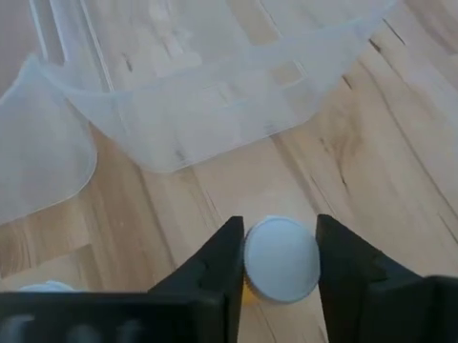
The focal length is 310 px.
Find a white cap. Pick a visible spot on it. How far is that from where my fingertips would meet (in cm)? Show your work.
Where the fingertips would meet: pixel (264, 225), depth: about 10.9 cm
White cap: pixel (281, 252), depth: about 9.2 cm
Ahead = object depth - fingertip depth = 9.2 - 10.9 = -1.7 cm
Right of the fingertips: about 0.3 cm
Down from the fingertips: about 0.5 cm
Total distance = sqrt(ahead^2 + right^2 + down^2) = sqrt((-1.7)^2 + 0.3^2 + 0.5^2) = 1.8 cm
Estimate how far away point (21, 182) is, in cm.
16.7
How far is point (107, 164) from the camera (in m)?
0.173
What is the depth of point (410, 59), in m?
0.211
